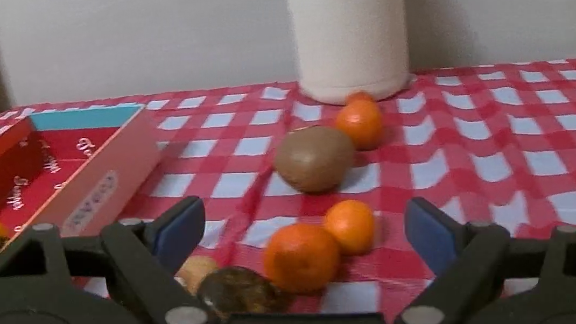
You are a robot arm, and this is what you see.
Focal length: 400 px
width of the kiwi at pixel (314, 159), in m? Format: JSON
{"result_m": 0.052}
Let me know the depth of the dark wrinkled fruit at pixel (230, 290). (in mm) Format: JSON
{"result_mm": 173}
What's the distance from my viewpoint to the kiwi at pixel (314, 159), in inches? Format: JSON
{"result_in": 11.0}
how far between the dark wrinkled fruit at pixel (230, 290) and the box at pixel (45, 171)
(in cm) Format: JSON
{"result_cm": 31.7}
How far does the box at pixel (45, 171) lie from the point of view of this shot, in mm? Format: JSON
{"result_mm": 370}
